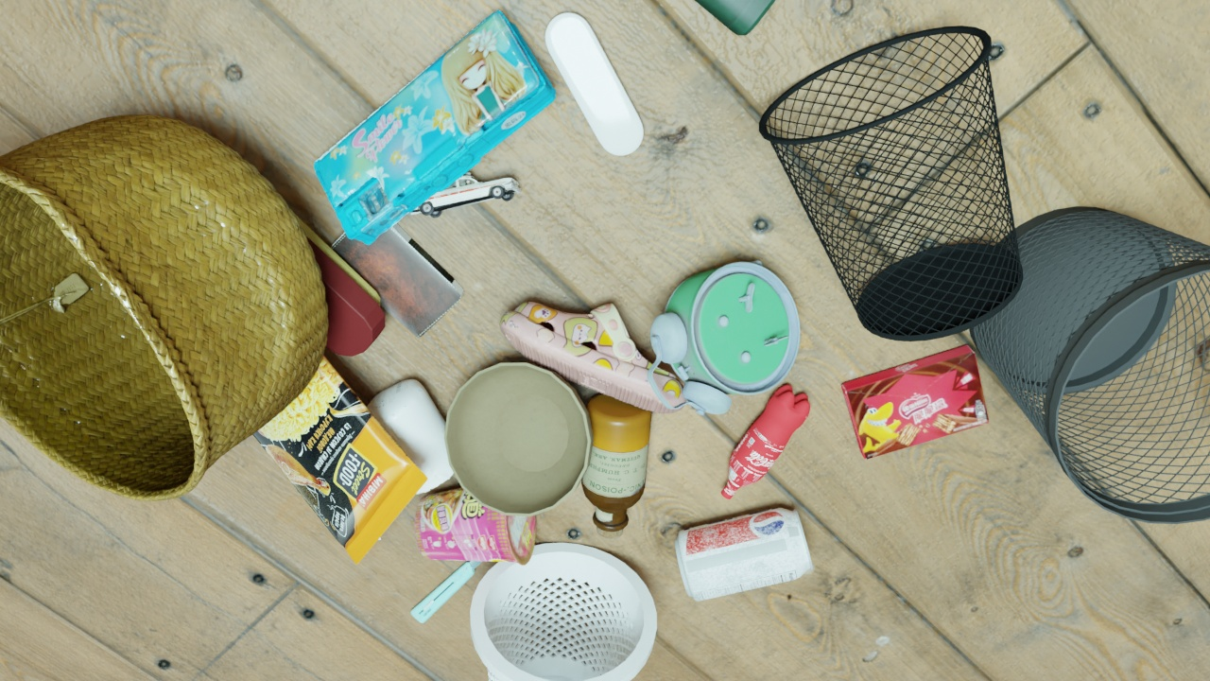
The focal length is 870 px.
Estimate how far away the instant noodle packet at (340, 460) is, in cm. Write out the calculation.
Endpoints: (290, 403), (392, 523)
Actual span ~ 15.8 cm
Span in pixels = sqrt((392 - 290)**2 + (523 - 403)**2) = 157 px
Distance from the camera = focal length * actual span / span in pixels = 870 * 15.8 / 157 = 87.6 cm
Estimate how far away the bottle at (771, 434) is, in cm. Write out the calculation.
Endpoints: (802, 392), (726, 498)
Actual span ~ 13.7 cm
Span in pixels = sqrt((802 - 726)**2 + (498 - 392)**2) = 130 px
Distance from the camera = focal length * actual span / span in pixels = 870 * 13.7 / 130 = 91.7 cm
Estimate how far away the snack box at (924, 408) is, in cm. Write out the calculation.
Endpoints: (852, 422), (981, 382)
Actual span ~ 14.0 cm
Span in pixels = sqrt((981 - 852)**2 + (422 - 382)**2) = 135 px
Distance from the camera = focal length * actual span / span in pixels = 870 * 14.0 / 135 = 90.2 cm
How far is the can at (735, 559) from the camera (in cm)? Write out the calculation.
Endpoints: (679, 568), (805, 538)
Actual span ~ 14.2 cm
Span in pixels = sqrt((805 - 679)**2 + (568 - 538)**2) = 130 px
Distance from the camera = focal length * actual span / span in pixels = 870 * 14.2 / 130 = 95.0 cm
